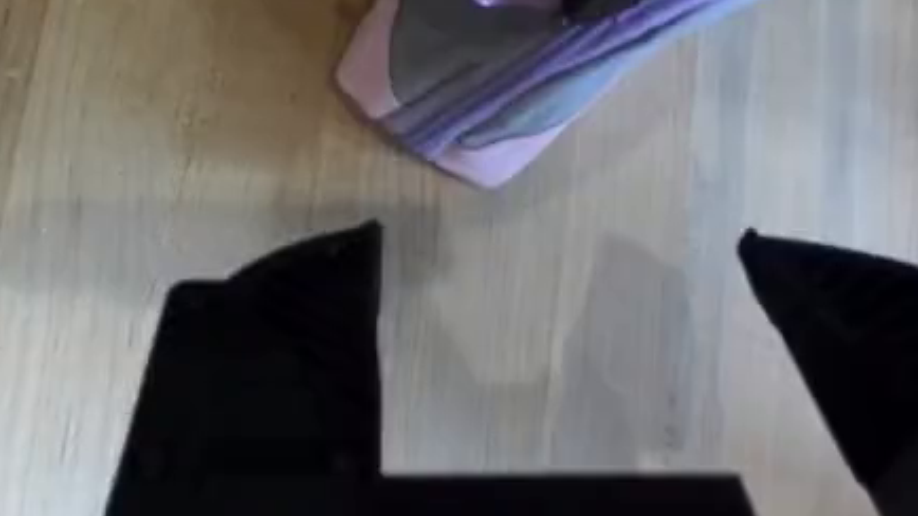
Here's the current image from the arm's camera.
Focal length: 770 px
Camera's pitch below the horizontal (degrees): 73°
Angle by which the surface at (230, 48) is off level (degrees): 0°
